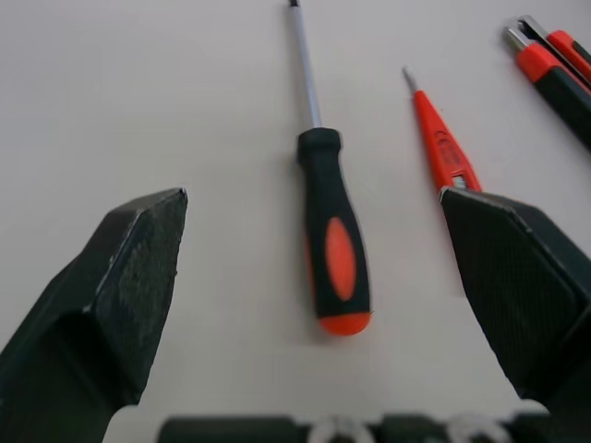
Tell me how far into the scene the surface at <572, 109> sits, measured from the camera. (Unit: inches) 8.4 in.
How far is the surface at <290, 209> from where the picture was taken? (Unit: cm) 17.6 cm.
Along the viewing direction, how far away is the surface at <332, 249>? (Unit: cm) 15.3 cm.
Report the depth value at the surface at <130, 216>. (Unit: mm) 68 mm.
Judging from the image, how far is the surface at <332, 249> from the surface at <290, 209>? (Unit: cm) 3.4 cm.
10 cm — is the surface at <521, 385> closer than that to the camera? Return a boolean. True
